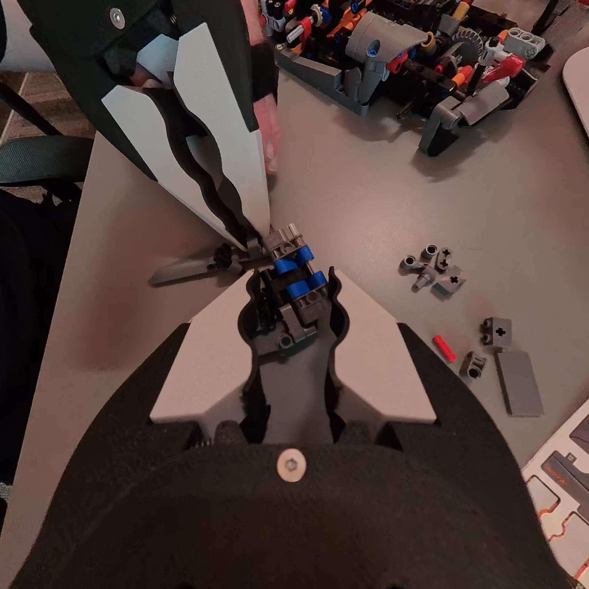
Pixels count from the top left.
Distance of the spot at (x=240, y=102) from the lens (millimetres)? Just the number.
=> 115
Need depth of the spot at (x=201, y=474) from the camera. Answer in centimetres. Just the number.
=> 4.8
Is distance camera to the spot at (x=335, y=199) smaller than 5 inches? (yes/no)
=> no
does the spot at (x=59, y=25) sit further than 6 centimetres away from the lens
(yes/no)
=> yes
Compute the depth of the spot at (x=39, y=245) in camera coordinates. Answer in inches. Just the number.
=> 11.6
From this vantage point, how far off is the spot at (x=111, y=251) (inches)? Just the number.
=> 7.6
